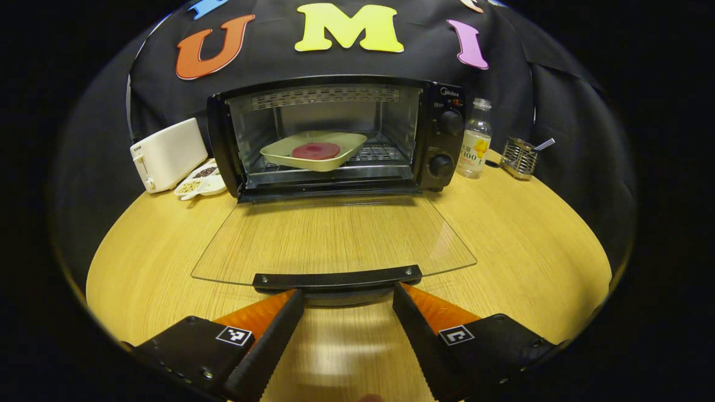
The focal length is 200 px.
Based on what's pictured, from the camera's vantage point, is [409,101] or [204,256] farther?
[409,101]

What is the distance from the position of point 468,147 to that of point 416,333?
14.22 inches

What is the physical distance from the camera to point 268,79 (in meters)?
0.421

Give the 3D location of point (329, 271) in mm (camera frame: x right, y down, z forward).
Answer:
(-27, 79, 180)

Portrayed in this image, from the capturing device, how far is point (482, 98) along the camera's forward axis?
0.525 meters

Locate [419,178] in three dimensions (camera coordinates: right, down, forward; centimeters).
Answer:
(8.8, -3.6, 26.8)

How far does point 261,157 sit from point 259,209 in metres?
0.102

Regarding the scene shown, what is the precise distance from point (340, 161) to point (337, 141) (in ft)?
0.292

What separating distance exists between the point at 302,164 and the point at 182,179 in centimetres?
36.1

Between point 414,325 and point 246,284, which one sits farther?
point 246,284

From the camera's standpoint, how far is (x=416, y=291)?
0.124 meters

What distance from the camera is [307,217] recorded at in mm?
254

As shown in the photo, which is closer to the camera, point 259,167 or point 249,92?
point 249,92

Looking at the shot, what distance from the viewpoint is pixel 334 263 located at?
189mm

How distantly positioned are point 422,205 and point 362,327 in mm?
206

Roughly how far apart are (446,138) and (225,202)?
1.188 ft

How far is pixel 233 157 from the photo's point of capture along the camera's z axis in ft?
0.727

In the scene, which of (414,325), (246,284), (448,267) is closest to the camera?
(414,325)

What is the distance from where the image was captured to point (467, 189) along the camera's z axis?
1.046 feet

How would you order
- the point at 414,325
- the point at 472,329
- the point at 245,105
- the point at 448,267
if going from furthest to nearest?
the point at 245,105
the point at 448,267
the point at 414,325
the point at 472,329

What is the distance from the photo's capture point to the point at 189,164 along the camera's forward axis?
0.362 m

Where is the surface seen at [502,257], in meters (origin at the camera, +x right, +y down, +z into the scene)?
(0.180, 0.077, 0.184)

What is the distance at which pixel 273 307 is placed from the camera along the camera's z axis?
0.330ft
